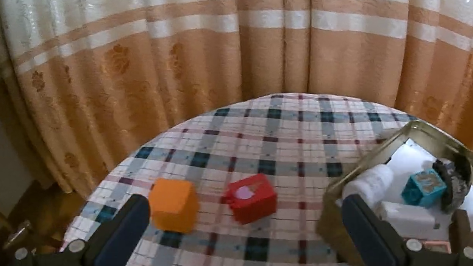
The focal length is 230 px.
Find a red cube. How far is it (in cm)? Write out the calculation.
Pixel: (251, 202)
Edges: (229, 207), (273, 189)
Apparent size = √((273 − 229)² + (207 − 189)²) = 48 px
True size ≈ 4.4 cm
Depth = focal length × true size ÷ apparent size = 230 × 4.4 ÷ 48 = 21.1 cm
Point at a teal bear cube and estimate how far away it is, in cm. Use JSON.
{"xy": [423, 187], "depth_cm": 17.7}
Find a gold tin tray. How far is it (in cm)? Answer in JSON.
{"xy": [331, 212], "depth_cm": 17.2}
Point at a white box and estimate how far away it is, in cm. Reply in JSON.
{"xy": [408, 214], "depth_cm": 15.5}
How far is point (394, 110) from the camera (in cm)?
34.6
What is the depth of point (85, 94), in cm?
55.7
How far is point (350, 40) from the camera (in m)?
0.373
